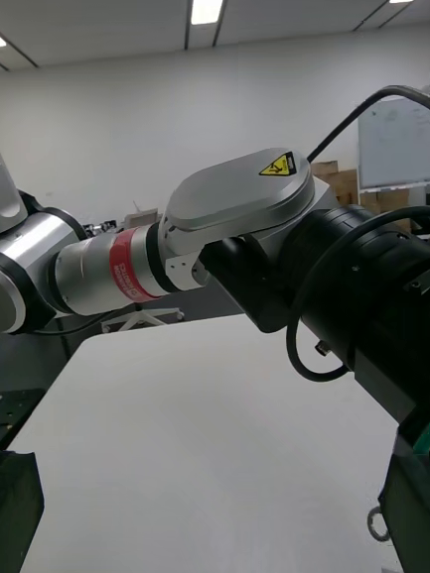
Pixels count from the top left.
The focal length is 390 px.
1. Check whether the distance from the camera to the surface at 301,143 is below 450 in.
Yes
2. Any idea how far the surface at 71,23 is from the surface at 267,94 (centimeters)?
Looks like 231.7 cm.
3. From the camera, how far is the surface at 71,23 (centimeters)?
372.7 cm.
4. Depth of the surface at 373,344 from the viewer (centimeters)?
19.9 cm.
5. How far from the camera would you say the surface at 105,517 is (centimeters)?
About 46.6 cm from the camera.
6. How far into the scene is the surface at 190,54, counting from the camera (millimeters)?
Depth: 4629 mm.
